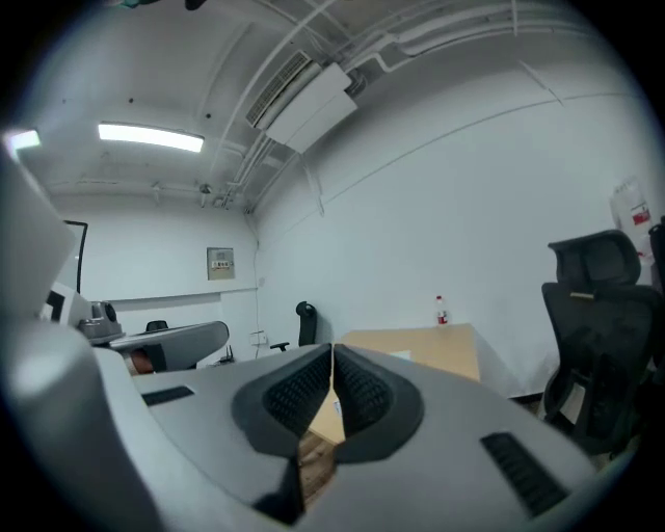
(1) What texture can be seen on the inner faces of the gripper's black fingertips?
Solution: They have a bumpy, grid-like texture.
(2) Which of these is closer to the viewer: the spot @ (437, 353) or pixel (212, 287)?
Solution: the spot @ (437, 353)
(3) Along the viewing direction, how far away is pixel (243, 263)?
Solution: 2.60 metres
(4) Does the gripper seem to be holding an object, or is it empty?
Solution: It seems empty
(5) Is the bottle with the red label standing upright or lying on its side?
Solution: Standing upright
